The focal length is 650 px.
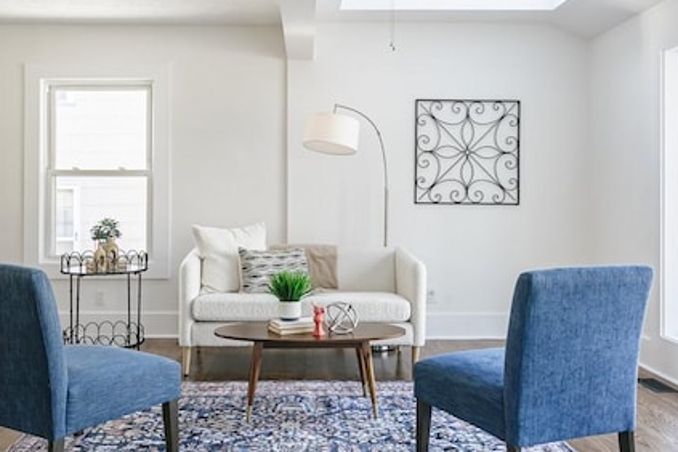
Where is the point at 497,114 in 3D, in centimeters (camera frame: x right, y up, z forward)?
(127, 90, 524)

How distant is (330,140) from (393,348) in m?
1.64

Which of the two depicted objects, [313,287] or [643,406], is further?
[313,287]

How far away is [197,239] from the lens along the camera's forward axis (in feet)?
15.0

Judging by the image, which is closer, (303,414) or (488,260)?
(303,414)

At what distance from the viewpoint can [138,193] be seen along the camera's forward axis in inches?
206

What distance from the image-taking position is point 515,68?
5248mm

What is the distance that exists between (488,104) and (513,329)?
3274 millimetres

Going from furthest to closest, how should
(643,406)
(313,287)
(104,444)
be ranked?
(313,287)
(643,406)
(104,444)

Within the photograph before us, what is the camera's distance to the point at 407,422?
3.27 meters

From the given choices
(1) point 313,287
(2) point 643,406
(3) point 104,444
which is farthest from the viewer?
(1) point 313,287

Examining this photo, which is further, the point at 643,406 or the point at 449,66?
the point at 449,66

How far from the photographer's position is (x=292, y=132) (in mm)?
5162

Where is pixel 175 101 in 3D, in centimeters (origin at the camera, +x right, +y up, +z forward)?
(-132, 101, 515)

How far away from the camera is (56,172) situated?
5.20m

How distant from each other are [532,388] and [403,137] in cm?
318

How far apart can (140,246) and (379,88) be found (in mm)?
2323

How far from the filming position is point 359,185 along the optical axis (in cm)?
523

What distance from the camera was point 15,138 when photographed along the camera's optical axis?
510cm

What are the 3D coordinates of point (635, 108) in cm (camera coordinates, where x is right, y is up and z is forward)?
(205, 82, 460)

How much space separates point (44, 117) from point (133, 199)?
39.0 inches

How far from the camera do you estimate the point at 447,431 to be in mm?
3145

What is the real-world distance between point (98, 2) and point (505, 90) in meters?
3.19
